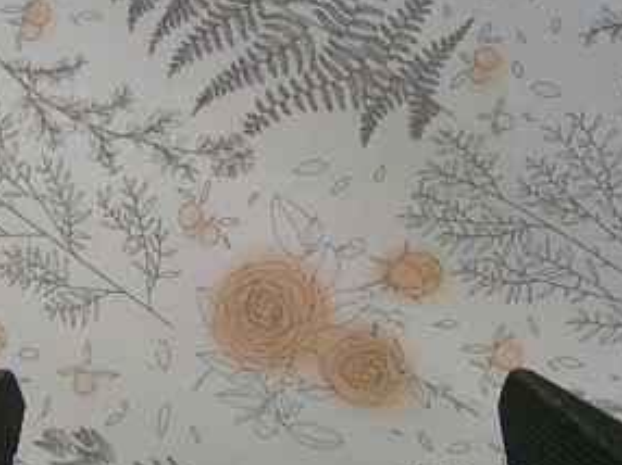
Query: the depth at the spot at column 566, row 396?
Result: It's 13.1 centimeters away.
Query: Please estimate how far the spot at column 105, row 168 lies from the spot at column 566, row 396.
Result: Best guess: 24.2 centimeters.
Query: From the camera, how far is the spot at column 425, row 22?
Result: Looks like 32.7 centimeters.
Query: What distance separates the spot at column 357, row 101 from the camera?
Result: It's roughly 32.7 centimeters from the lens.
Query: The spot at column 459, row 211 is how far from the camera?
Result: Roughly 31.8 centimeters from the viewpoint.
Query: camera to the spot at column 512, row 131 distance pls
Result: 31.9 centimeters from the camera.
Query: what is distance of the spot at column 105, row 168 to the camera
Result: I'd say 33.5 centimeters.
